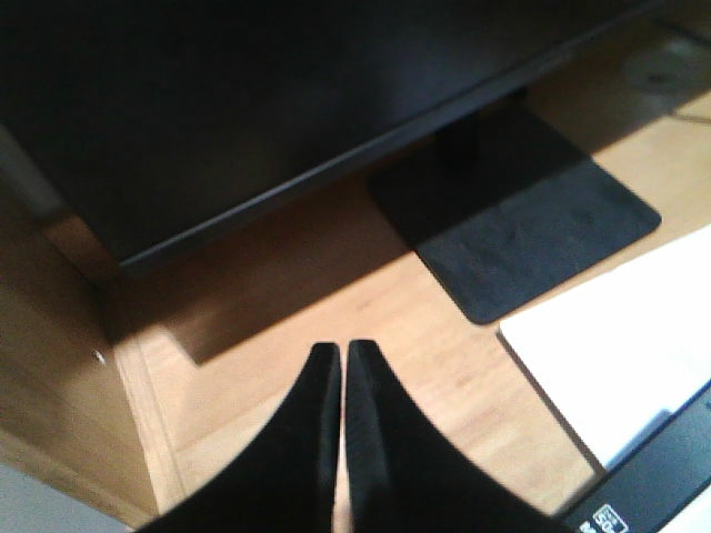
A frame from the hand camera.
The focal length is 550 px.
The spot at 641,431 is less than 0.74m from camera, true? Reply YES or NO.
YES
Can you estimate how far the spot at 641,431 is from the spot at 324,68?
Roughly 0.274m in a straight line.
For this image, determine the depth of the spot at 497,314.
Maybe 0.396m.
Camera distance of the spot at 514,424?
I'd estimate 0.346m.
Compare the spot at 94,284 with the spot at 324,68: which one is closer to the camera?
The spot at 324,68 is nearer.
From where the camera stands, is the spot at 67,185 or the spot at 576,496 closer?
That's the spot at 67,185.
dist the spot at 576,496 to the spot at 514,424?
Straight line: 0.050m.
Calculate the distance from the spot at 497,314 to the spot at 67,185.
approx 0.288m
